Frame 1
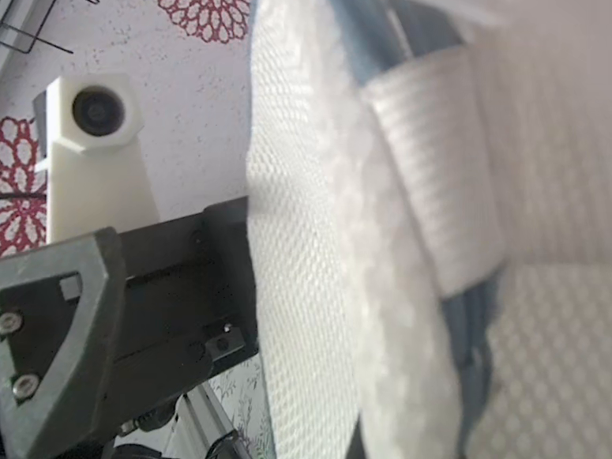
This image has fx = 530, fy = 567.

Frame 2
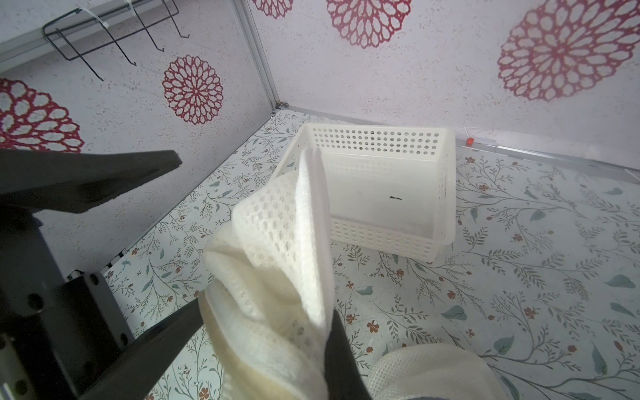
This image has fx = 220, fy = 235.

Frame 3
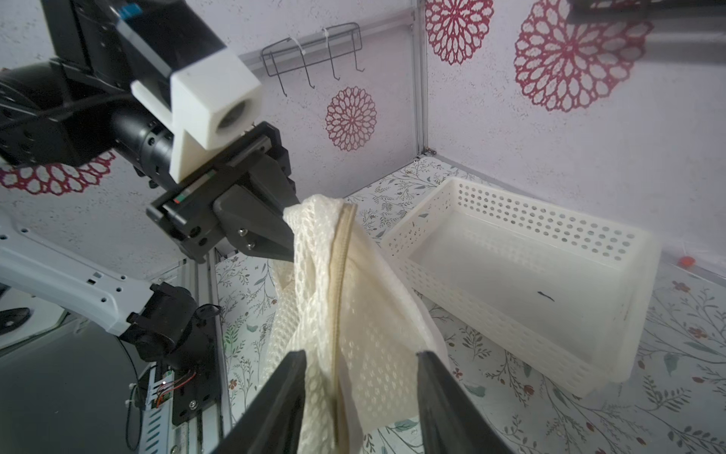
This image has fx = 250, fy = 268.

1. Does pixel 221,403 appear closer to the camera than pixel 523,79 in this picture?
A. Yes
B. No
A.
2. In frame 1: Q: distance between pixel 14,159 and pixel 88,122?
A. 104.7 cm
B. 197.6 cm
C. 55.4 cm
C.
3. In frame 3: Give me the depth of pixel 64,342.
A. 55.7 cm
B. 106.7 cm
A.
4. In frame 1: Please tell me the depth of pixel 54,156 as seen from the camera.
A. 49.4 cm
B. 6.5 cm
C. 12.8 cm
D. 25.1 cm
D.
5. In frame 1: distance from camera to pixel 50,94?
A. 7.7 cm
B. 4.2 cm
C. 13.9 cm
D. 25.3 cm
D.
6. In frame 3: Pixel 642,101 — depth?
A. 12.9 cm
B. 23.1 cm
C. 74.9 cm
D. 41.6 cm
D.
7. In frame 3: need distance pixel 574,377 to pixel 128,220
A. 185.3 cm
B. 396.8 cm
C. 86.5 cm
C.
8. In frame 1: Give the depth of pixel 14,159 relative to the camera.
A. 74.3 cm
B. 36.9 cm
A.
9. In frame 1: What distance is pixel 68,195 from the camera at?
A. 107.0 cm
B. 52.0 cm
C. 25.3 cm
C.
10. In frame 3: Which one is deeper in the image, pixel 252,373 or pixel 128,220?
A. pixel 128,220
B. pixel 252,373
A.
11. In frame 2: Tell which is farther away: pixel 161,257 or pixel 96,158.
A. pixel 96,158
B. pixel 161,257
B.
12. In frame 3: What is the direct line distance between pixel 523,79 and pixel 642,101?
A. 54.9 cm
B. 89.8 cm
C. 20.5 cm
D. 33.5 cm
C.
